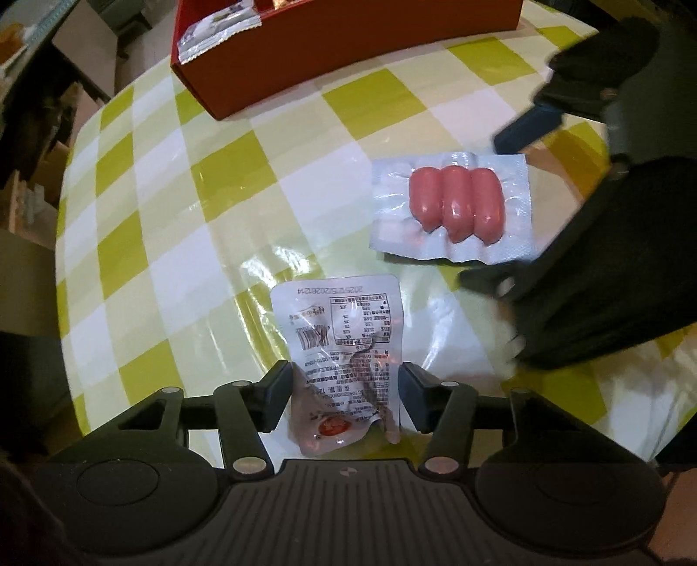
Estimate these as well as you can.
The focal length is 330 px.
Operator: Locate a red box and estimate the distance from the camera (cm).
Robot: <305, 65>, 19 cm
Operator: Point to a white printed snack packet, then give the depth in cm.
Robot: <344, 348>, 15 cm
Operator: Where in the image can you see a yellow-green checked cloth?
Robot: <183, 227>
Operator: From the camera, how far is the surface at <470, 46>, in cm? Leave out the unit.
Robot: 19
